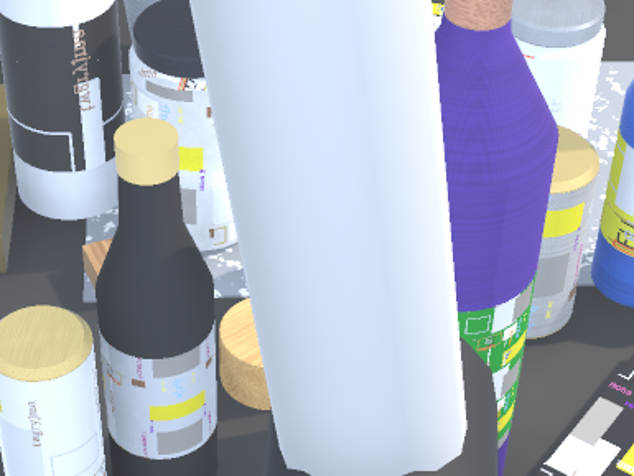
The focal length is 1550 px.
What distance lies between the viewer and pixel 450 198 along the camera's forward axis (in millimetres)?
703

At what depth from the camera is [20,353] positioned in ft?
2.45

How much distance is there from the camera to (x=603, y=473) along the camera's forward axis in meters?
0.84

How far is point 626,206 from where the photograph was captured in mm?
939
